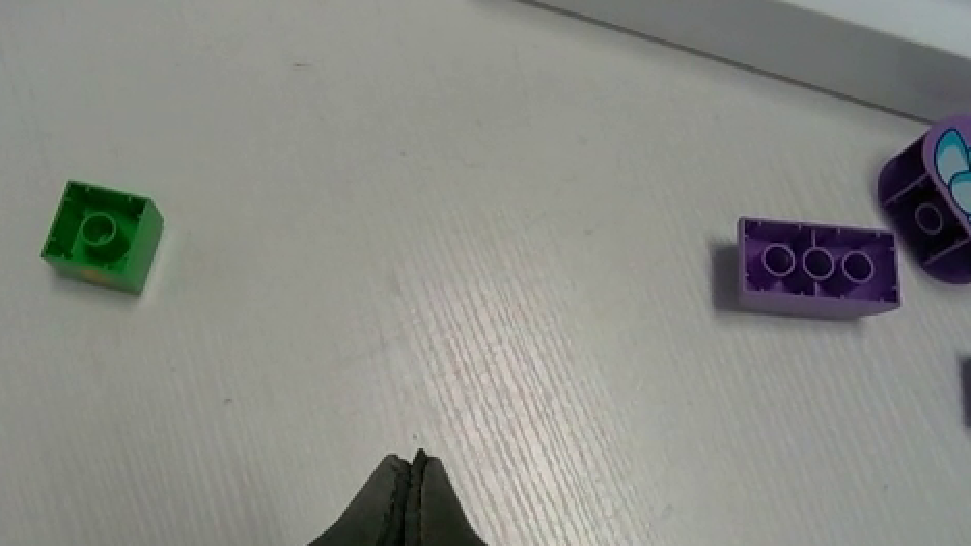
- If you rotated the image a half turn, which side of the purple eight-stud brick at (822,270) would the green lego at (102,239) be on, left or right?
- Right.
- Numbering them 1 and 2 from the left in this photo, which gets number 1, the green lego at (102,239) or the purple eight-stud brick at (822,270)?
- The green lego.
